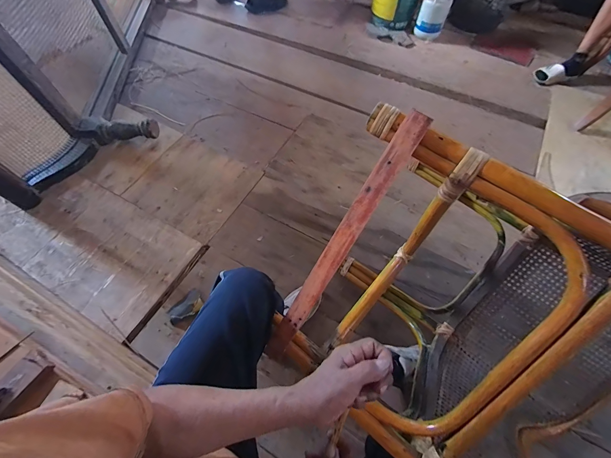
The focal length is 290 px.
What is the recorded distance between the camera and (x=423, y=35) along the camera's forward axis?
1684mm

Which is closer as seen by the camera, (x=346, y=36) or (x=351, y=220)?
(x=351, y=220)

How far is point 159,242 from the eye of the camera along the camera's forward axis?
3.464 feet

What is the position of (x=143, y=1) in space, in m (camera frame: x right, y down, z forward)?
(-1.011, -1.417, 1.807)

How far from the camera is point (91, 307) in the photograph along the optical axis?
954mm

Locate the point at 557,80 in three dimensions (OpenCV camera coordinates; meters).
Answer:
(1.302, -0.769, 1.501)

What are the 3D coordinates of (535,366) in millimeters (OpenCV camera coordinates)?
(298, 178, 376)

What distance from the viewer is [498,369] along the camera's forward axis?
1.316 ft

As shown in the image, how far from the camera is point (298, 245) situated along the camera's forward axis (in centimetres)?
105.7

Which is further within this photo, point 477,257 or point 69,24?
point 69,24

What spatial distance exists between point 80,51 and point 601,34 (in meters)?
2.690

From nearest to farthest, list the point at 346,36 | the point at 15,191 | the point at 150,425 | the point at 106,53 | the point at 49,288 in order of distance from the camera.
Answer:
1. the point at 150,425
2. the point at 49,288
3. the point at 15,191
4. the point at 106,53
5. the point at 346,36

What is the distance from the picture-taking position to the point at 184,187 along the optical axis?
118.1 centimetres

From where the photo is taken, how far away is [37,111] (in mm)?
1135

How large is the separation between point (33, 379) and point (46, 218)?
0.779 m

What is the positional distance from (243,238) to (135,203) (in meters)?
0.477

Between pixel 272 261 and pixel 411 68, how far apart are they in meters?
1.269

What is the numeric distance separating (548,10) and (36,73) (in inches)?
107.33

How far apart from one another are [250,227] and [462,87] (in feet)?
4.150

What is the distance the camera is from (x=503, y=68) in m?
1.539

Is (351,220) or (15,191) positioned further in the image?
(15,191)

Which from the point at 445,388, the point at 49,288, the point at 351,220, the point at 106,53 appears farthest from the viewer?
the point at 106,53

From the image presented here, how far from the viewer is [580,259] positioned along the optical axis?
1.127 ft
